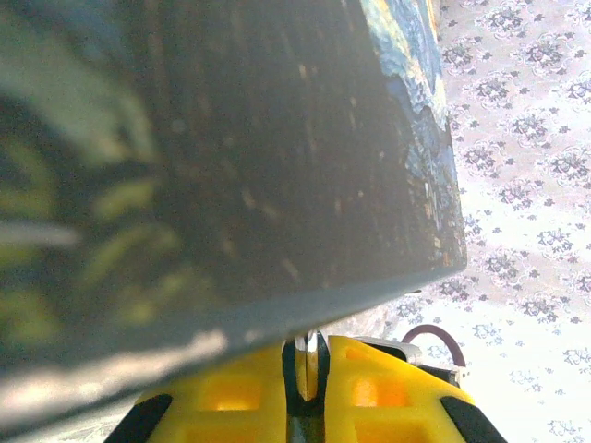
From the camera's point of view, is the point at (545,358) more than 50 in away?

Nope

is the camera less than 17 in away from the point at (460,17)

Nope

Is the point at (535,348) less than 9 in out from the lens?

Nope

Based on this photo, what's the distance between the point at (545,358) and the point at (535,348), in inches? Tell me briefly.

approx 0.8 in

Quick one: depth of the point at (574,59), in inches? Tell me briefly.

The point at (574,59) sits about 22.0 in away.

